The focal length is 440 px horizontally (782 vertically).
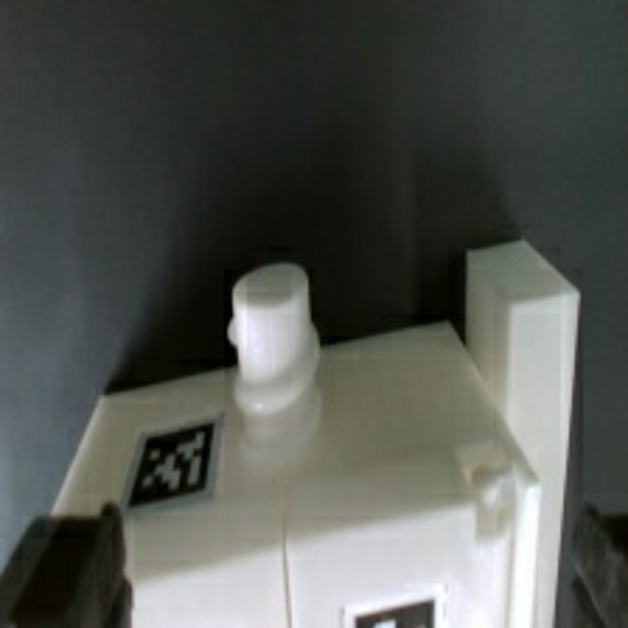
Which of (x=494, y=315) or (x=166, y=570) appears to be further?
(x=494, y=315)

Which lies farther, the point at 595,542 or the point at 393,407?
the point at 393,407

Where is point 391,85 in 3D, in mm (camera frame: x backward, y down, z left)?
(-137, -39, -22)

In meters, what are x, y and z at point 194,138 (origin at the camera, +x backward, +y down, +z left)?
(-0.134, -0.029, 0.037)

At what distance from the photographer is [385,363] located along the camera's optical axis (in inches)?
5.52

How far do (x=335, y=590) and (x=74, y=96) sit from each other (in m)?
0.106

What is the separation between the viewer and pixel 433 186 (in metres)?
0.144

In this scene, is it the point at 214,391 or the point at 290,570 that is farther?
the point at 214,391

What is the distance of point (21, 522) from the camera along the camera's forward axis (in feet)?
0.504

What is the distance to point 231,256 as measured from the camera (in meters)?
0.142

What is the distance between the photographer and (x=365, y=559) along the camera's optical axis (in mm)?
101

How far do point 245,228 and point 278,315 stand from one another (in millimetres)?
40

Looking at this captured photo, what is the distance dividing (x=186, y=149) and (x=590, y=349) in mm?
146

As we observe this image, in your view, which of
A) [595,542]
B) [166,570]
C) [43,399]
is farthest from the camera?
[43,399]

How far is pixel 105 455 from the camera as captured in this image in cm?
12.6

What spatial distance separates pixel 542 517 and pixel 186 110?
13.0 cm

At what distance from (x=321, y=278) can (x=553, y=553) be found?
8.9cm

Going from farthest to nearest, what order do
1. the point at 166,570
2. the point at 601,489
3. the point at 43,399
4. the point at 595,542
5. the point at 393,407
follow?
the point at 601,489 > the point at 43,399 > the point at 393,407 > the point at 166,570 > the point at 595,542

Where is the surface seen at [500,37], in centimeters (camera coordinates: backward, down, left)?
(-13.7, -4.7, -5.6)

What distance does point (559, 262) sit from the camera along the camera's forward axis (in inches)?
6.06

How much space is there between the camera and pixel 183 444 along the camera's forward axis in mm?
125

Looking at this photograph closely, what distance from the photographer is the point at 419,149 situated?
142mm

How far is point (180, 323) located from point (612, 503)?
0.170 metres
